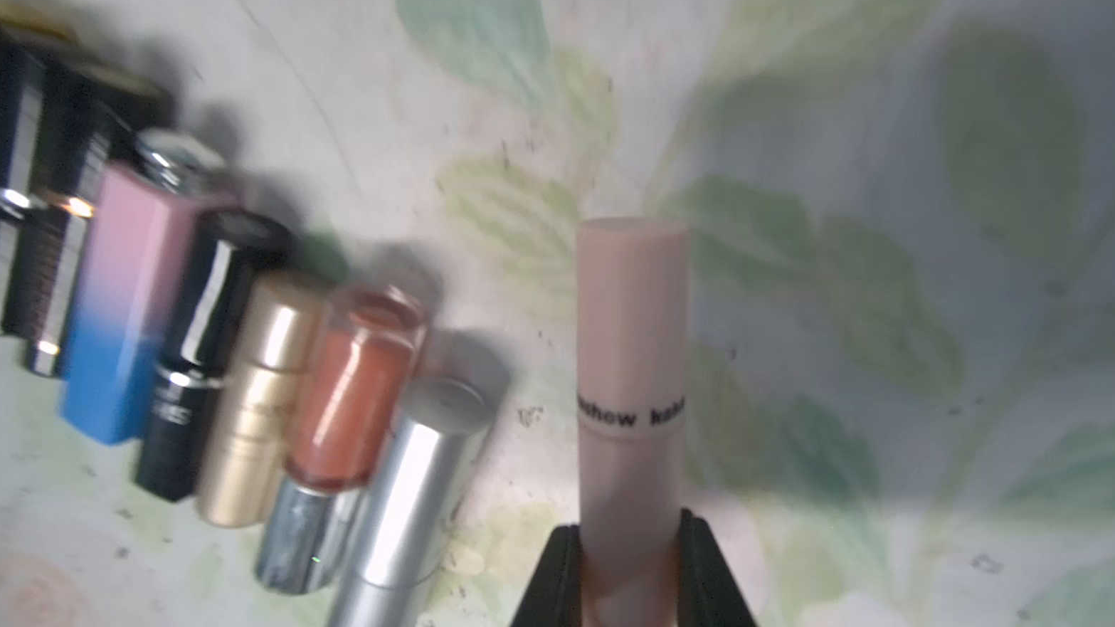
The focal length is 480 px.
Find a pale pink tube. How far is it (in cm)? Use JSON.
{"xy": [632, 510], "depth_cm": 7.7}
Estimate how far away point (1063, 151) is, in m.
0.095
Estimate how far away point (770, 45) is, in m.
0.101
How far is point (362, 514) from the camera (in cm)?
12.1
